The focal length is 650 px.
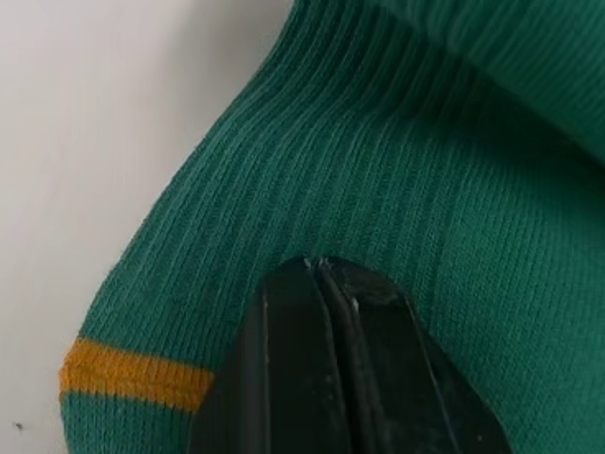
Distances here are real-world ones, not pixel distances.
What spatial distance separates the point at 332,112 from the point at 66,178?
5.5 cm

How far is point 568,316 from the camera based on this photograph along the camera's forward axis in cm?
9.4

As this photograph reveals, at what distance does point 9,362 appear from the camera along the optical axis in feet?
0.350

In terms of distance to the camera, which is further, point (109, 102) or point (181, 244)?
point (109, 102)

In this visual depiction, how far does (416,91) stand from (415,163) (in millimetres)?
13

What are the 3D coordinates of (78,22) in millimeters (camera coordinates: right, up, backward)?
(-52, 47, -146)

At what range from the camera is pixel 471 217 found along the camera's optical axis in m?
0.100

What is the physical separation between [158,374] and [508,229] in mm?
55

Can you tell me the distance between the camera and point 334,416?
0.061 meters

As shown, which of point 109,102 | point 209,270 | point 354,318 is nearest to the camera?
point 354,318

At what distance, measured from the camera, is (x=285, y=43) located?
0.115 m

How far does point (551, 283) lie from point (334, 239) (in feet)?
0.103

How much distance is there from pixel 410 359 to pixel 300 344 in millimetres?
12

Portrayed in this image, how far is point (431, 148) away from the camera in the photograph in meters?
0.105

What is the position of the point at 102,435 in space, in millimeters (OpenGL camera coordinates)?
(-27, -28, -86)

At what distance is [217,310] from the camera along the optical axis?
92 mm

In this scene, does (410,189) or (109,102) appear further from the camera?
(109,102)

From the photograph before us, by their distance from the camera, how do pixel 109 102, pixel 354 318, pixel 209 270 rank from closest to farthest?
pixel 354 318, pixel 209 270, pixel 109 102

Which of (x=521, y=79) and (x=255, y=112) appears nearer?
(x=521, y=79)

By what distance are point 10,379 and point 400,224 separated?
0.068m

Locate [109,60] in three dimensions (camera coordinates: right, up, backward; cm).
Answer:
(-4.3, 3.7, -14.0)

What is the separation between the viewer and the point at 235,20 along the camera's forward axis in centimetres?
14.3

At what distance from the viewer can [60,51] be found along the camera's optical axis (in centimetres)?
14.2
